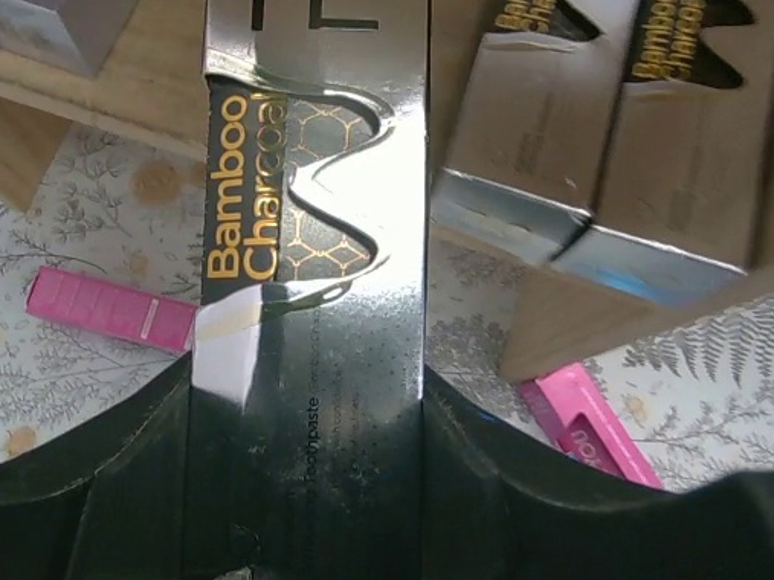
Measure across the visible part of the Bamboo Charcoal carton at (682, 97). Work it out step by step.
Real span ≈ 4.6 cm
Edge pixels: (624, 79), (768, 125)
Apparent span = sqrt((768 - 624)^2 + (125 - 79)^2) = 151 px
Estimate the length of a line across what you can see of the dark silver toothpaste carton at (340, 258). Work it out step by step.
Real span ≈ 4.3 cm
Edge pixels: (203, 255), (424, 260)
Apparent span = sqrt((424 - 203)^2 + (260 - 255)^2) = 221 px
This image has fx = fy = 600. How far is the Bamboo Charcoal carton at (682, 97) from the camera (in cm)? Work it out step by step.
Depth = focal length * real span / apparent span = 600 * 4.6 / 151 = 18.3 cm
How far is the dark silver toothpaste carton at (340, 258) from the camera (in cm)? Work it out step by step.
Depth = focal length * real span / apparent span = 600 * 4.3 / 221 = 11.7 cm
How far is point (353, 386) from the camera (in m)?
0.111
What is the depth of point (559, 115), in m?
0.190
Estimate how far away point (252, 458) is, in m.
0.110
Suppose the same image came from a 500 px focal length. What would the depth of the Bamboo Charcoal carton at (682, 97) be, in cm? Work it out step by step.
Depth = focal length * real span / apparent span = 500 * 4.6 / 151 = 15.2 cm
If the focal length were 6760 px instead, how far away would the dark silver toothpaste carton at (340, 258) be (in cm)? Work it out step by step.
Depth = focal length * real span / apparent span = 6760 * 4.3 / 221 = 131.5 cm
